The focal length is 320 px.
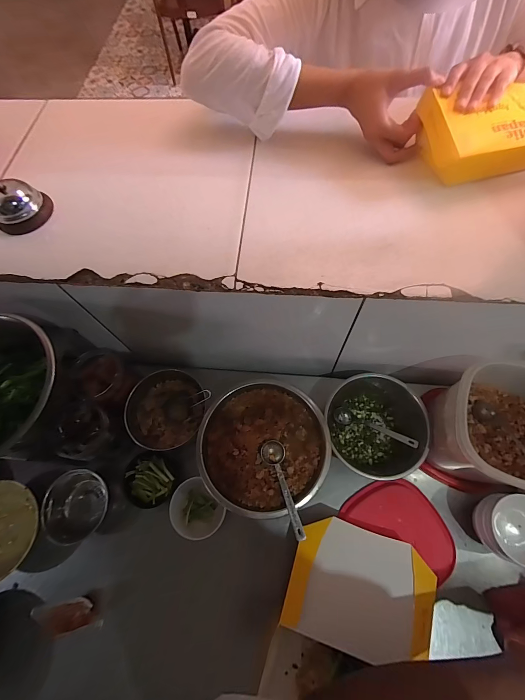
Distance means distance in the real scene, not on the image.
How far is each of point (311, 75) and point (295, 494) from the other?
1.991 ft

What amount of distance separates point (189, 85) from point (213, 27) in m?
0.074

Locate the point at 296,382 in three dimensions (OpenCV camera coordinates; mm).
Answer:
(69, 66, 640)

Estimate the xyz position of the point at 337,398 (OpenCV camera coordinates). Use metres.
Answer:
(0.146, 0.094, 0.616)

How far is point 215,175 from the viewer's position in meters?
0.486

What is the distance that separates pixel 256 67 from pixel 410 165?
0.255m

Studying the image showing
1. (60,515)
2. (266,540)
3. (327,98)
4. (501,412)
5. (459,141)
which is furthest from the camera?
(266,540)

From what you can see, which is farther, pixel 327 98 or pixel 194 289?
pixel 327 98

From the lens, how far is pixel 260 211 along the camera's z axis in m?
0.446

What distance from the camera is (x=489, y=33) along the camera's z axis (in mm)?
507

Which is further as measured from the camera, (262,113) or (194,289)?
(262,113)

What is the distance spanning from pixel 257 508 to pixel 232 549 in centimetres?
21.6

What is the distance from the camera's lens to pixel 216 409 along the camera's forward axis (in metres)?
0.545

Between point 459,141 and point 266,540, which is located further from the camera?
point 266,540

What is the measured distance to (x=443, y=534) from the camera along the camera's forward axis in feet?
1.725

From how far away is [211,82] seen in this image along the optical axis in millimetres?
448

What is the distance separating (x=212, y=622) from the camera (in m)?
0.584

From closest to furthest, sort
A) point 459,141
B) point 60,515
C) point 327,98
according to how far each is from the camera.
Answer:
point 459,141
point 327,98
point 60,515

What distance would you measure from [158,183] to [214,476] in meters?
0.468

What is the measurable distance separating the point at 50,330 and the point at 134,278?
0.685 ft

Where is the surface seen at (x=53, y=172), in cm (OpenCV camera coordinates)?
(-31.7, -27.0, 48.0)

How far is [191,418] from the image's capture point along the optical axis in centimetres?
58.0

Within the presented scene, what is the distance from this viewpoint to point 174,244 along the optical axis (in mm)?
447
